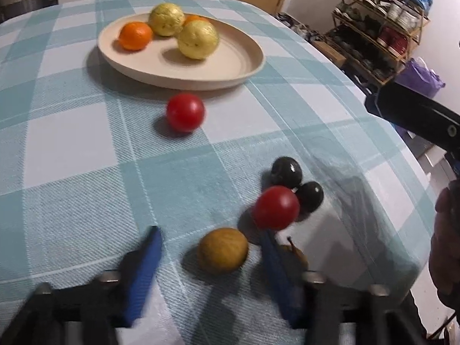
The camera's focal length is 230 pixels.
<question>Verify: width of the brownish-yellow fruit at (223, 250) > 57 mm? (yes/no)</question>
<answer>no</answer>
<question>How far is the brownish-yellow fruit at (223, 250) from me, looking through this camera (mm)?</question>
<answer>In camera coordinates, the brownish-yellow fruit at (223, 250) has a depth of 126 mm.</answer>
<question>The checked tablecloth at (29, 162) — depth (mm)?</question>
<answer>The camera sees the checked tablecloth at (29, 162) at a depth of 150 mm.</answer>
